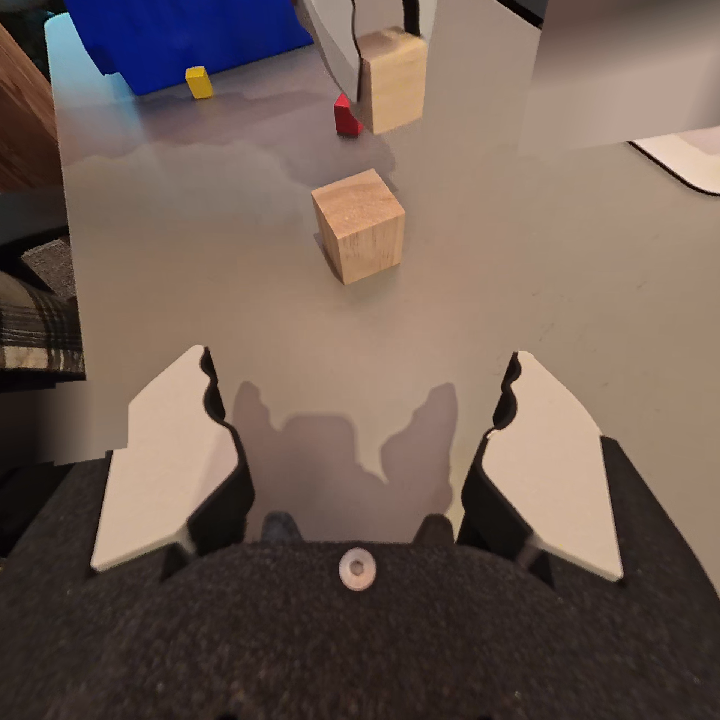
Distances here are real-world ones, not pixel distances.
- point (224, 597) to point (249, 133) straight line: 16 inches
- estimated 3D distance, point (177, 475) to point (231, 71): 20 inches
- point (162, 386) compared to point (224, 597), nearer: Point (224, 597)
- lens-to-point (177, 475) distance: 3 inches
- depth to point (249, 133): 13 inches
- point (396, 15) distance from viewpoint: 16 inches
